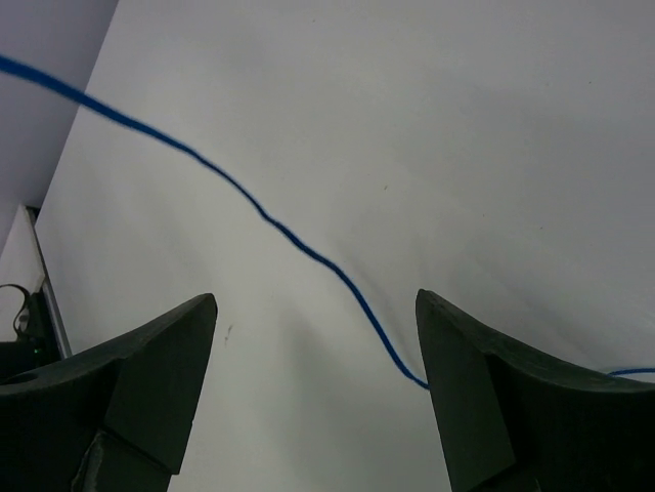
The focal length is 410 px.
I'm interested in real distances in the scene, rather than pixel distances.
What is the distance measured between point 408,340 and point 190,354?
9.2 centimetres

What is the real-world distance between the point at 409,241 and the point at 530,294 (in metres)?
0.054

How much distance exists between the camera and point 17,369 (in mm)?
401

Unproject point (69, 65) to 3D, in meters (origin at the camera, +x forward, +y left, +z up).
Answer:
(0.534, 0.348, 0.245)

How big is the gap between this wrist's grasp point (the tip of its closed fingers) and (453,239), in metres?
0.064

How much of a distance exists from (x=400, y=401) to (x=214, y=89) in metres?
0.257

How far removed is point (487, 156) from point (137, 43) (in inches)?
16.04

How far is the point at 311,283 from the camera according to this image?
21.3 cm

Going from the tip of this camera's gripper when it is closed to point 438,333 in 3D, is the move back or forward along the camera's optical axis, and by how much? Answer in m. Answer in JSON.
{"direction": "back", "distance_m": 0.028}

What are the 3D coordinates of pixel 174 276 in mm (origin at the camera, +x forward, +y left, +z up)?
(302, 116, -20)

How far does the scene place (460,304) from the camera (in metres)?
0.161

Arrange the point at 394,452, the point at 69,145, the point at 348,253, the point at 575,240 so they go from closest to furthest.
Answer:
the point at 575,240
the point at 394,452
the point at 348,253
the point at 69,145

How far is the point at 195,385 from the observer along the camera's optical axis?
0.127 metres

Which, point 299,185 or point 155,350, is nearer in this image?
point 155,350

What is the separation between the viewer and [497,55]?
0.546ft

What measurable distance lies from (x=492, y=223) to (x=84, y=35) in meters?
0.597

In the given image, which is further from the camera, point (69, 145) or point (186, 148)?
point (69, 145)

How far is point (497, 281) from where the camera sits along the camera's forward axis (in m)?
0.153

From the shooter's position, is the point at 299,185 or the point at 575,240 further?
the point at 299,185

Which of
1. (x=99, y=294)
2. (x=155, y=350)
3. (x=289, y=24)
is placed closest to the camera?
(x=155, y=350)

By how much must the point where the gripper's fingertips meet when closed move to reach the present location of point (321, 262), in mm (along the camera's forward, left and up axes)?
(62, -1, 12)

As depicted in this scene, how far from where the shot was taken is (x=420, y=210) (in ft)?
0.587

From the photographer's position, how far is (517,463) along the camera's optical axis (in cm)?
7.1

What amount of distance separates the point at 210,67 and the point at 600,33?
264 millimetres

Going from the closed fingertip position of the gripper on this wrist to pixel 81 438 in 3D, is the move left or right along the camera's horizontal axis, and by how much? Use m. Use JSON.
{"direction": "left", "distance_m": 0.038}

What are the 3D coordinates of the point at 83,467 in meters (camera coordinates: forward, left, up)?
(0.071, 0.043, -0.039)

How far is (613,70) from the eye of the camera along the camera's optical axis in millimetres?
139
